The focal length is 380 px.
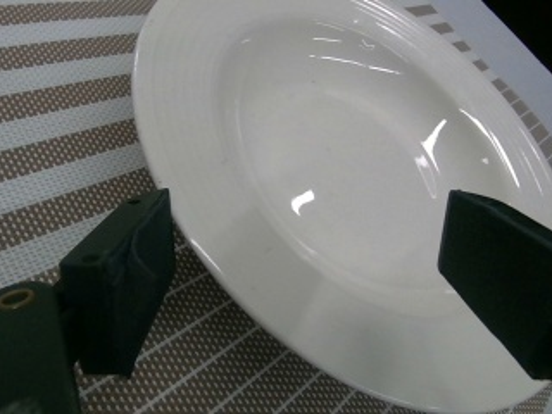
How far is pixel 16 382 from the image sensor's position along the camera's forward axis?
44 mm

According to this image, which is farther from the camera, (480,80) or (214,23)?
(480,80)

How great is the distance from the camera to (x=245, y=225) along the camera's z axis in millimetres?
114

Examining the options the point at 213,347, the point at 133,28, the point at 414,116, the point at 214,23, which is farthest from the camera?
the point at 414,116

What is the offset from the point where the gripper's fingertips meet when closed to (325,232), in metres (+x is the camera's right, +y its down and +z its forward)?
(0.013, 0.008, 0.045)

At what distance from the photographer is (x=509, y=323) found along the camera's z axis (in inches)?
2.88

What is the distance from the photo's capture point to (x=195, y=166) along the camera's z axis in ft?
0.376

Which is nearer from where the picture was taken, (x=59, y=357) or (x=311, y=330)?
(x=59, y=357)

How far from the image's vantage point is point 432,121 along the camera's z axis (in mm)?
216

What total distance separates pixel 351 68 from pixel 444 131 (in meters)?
0.064

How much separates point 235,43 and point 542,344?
147 millimetres

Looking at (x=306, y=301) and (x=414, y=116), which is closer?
(x=306, y=301)

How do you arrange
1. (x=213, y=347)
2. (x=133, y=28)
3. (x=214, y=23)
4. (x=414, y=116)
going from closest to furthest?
(x=213, y=347), (x=214, y=23), (x=133, y=28), (x=414, y=116)

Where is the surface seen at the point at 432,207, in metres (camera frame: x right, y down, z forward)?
(0.079, 0.000, 0.191)

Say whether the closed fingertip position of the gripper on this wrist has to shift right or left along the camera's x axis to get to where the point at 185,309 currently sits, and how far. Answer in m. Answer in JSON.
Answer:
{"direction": "left", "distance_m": 0.038}

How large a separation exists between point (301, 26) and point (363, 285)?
0.432 ft

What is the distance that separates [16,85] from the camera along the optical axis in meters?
0.138

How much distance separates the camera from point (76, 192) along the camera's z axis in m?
0.128

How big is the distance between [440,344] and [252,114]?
0.115 metres

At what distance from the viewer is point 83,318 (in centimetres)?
6.1

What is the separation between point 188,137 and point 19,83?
7.6cm

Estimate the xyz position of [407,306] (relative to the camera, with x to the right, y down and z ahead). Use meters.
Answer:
(0.049, 0.037, 0.138)

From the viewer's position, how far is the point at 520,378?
125mm

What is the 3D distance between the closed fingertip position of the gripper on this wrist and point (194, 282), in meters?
0.048

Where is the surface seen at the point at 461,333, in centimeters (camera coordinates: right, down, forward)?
(6.6, 4.5, 13.3)

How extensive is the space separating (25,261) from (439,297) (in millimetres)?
148

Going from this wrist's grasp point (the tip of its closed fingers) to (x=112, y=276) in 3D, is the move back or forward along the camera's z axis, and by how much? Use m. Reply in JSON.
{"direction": "back", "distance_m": 0.050}
